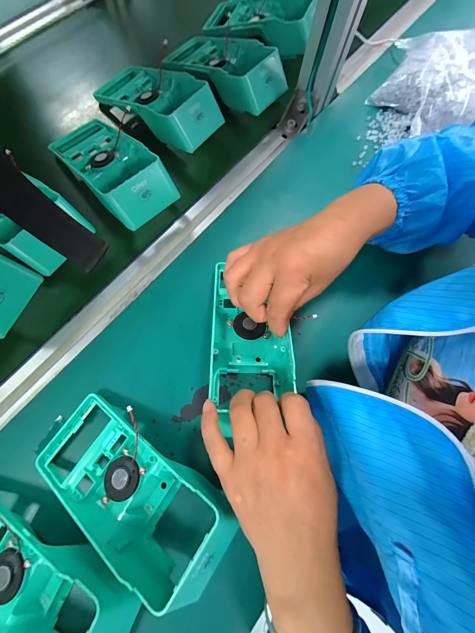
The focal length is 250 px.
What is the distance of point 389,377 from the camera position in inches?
10.14

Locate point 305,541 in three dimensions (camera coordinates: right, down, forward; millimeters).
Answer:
(44, 147, 166)

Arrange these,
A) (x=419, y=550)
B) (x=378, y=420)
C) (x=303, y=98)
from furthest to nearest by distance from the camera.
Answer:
(x=303, y=98) > (x=378, y=420) > (x=419, y=550)

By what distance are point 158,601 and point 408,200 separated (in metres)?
0.39

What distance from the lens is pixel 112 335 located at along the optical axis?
0.943 ft

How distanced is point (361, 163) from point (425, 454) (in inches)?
14.67

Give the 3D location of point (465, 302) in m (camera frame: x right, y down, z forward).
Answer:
(0.160, -0.009, 0.179)

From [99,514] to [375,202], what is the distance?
1.219ft

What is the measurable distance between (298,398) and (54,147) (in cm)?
43.4

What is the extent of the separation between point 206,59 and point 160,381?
0.48m

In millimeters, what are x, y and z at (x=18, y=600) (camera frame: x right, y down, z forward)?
(-176, 229, 205)

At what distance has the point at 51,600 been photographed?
0.22m

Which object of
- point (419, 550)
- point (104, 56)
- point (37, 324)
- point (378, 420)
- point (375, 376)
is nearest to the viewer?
point (419, 550)

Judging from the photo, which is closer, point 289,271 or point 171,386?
point 289,271

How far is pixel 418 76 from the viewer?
36.1 centimetres

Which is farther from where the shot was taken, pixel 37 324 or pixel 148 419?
pixel 37 324

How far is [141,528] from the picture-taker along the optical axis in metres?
0.23

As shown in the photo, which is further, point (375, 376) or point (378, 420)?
point (375, 376)

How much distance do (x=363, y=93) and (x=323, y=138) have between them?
13.3 cm

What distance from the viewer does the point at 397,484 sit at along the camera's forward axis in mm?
157

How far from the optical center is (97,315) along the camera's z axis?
294 mm

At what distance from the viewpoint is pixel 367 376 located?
25.5 cm

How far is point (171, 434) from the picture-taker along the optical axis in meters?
0.26
